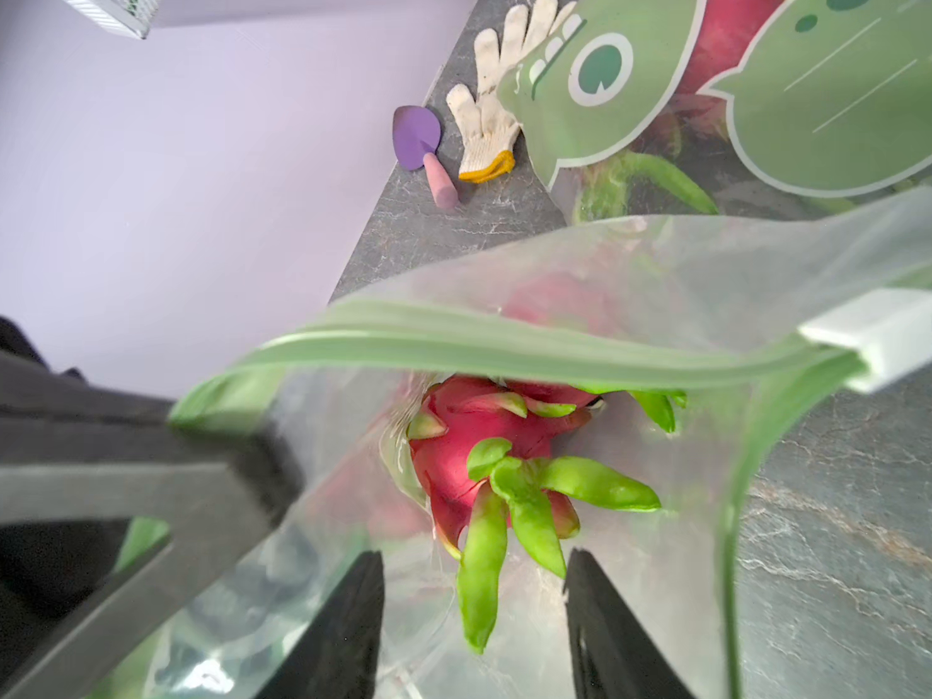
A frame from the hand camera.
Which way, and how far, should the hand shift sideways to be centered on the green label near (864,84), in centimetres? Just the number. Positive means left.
-18.8
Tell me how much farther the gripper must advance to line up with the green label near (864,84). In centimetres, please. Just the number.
17.2
